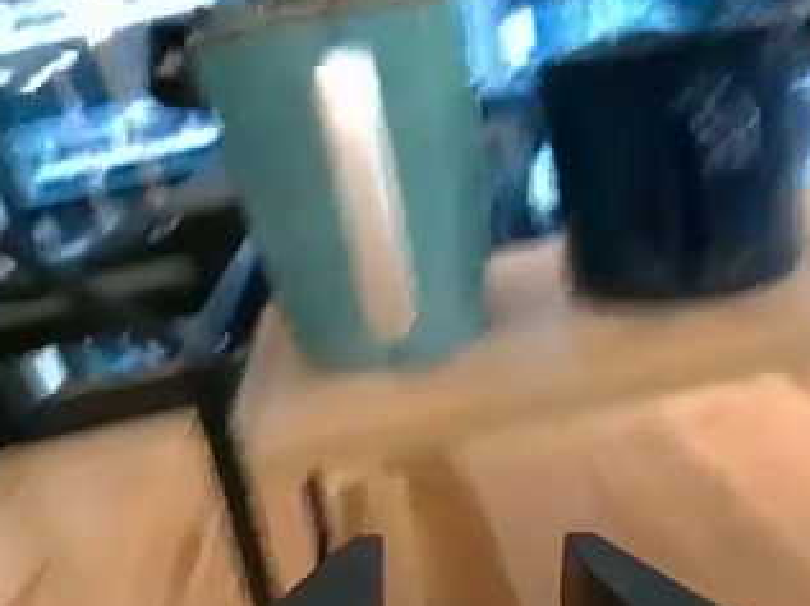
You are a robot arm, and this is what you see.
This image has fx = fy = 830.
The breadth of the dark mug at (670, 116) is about 7.8 centimeters.
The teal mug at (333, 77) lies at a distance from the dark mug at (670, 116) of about 10.6 centimeters.
